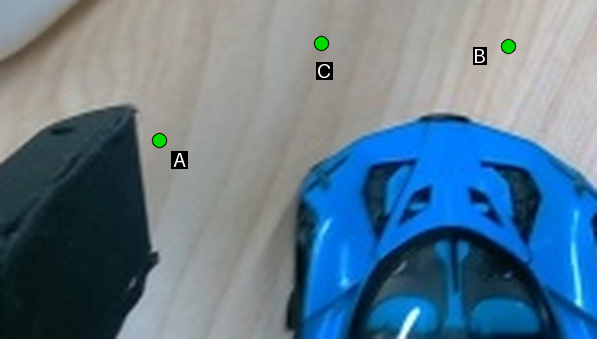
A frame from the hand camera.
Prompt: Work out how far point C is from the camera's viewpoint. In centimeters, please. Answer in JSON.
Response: {"estimate_cm": 19.3}

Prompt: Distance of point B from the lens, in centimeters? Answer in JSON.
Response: {"estimate_cm": 18.6}

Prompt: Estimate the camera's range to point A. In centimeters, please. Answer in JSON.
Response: {"estimate_cm": 18.6}

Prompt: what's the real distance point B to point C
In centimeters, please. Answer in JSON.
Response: {"estimate_cm": 5.1}

